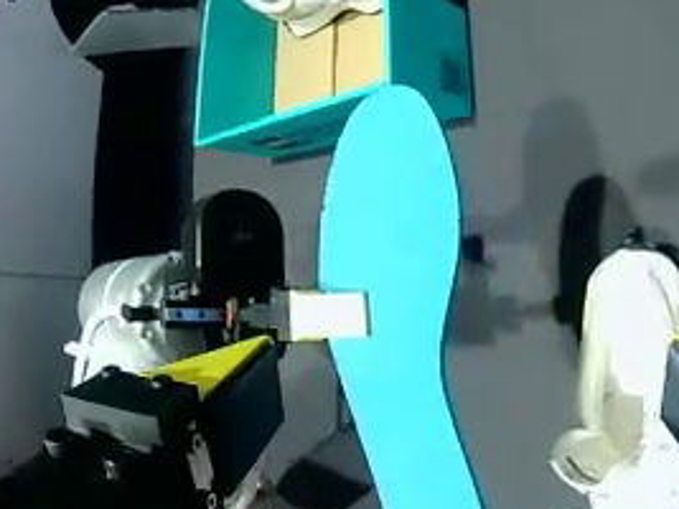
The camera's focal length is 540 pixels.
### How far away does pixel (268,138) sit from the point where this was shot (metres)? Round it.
0.67 m

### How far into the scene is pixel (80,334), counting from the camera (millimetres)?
2350 mm

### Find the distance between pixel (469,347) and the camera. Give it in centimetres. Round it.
58 cm

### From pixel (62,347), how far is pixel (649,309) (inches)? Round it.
99 in

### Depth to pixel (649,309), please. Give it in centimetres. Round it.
34 cm

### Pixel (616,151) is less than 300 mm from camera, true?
No

